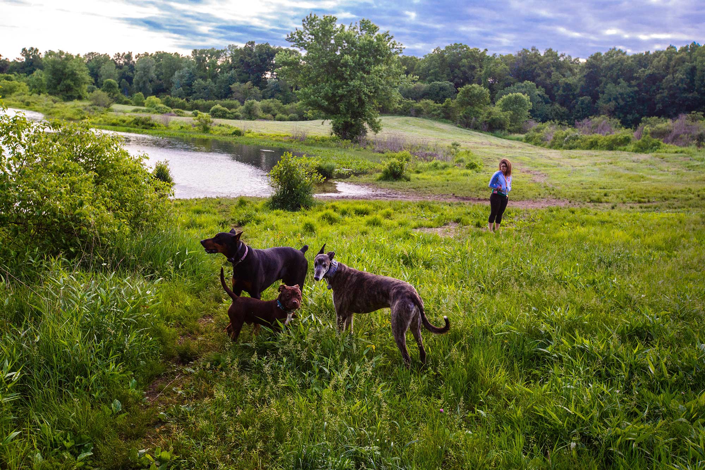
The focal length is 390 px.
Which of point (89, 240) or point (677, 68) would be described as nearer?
point (89, 240)

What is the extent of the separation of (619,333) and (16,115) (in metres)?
7.98

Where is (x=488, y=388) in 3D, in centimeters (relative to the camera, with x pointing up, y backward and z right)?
(-142, -360, 126)

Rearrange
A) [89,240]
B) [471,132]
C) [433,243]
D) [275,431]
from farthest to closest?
[471,132] → [433,243] → [89,240] → [275,431]

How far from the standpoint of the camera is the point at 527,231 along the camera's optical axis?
390 inches

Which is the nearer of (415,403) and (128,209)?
(415,403)

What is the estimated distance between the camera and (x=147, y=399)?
350 centimetres

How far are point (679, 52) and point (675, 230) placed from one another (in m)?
83.4

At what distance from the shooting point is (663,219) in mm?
11234

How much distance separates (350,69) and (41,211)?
3592 cm

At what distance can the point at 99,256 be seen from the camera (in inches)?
205

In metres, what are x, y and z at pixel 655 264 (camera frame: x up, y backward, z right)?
(-0.52, -6.91, 5.37)

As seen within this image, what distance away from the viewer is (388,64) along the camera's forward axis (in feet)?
128

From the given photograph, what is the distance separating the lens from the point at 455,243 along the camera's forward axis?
8.23 meters

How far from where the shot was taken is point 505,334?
14.4 feet

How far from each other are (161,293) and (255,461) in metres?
2.94

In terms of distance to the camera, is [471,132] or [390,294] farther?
[471,132]

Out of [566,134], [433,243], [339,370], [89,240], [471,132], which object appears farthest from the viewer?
[471,132]

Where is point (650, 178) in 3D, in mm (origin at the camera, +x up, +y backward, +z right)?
(3071, -21312, 16311)

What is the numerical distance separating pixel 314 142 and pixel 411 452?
1493 inches

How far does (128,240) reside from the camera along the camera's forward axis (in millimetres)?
5809

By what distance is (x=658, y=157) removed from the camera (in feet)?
102

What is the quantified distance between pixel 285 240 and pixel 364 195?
883 centimetres
